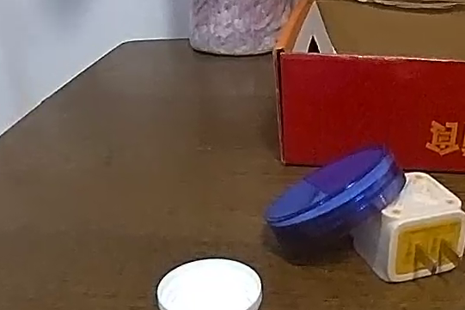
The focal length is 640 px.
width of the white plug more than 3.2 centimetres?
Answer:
Yes
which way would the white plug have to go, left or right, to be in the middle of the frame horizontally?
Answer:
Left
